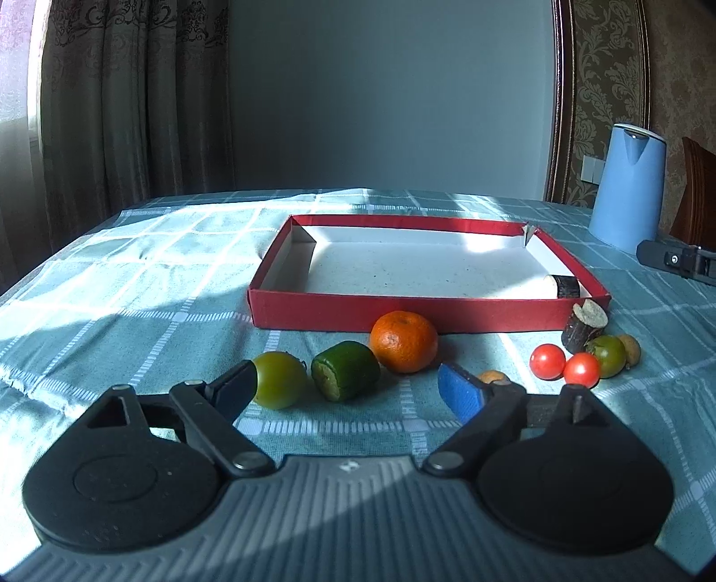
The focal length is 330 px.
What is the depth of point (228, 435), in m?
0.069
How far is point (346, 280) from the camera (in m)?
0.319
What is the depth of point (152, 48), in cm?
69.4
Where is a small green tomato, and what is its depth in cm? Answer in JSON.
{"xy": [607, 357], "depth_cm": 18.2}
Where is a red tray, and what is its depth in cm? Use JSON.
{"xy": [402, 268], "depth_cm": 34.3}
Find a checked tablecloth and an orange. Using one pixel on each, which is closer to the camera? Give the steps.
Checked tablecloth: at (134, 287), depth ≈ 29.9 cm
Orange: at (404, 335), depth ≈ 20.4 cm
Comparison: 20.4 < 29.9
Closer to the camera: orange
